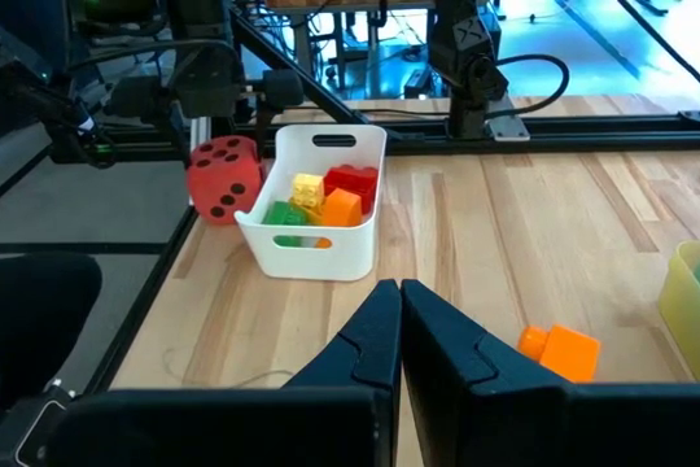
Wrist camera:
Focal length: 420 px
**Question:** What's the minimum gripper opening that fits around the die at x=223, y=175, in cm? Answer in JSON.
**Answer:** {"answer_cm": 8.5}

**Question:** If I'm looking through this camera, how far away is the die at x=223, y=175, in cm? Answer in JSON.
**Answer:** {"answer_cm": 46.6}

